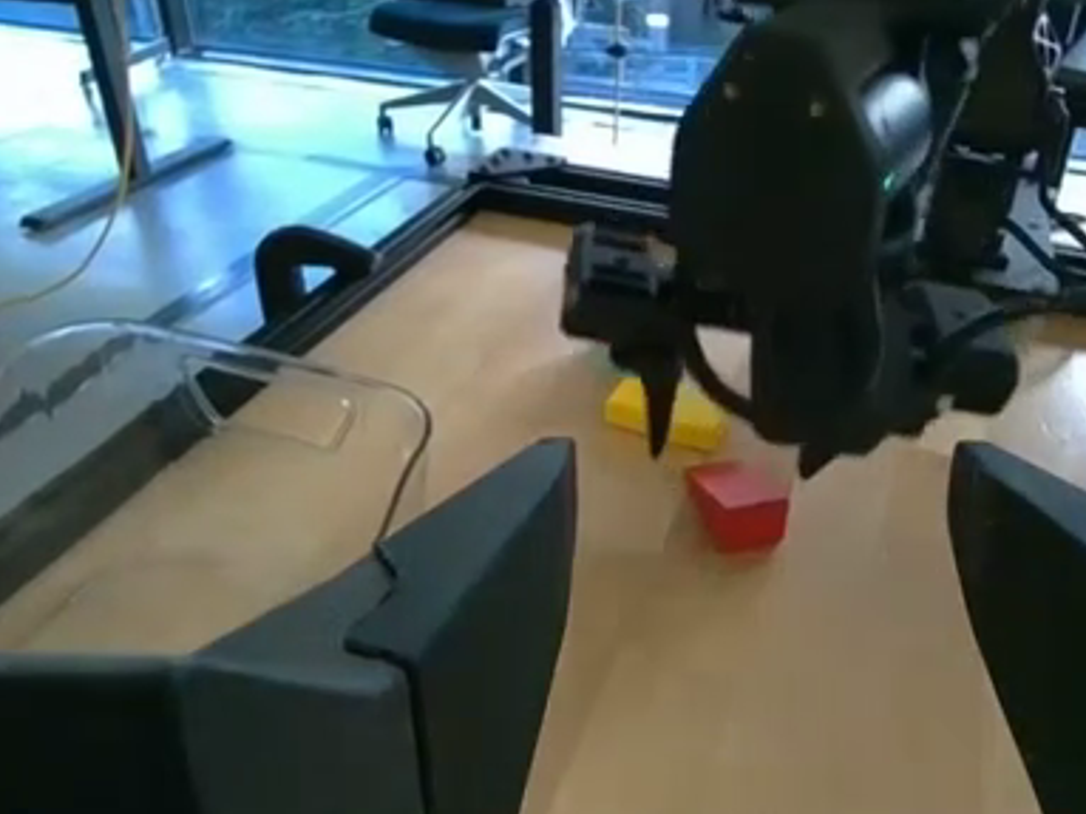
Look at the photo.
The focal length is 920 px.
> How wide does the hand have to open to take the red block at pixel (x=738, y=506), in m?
That'd be about 0.042 m.
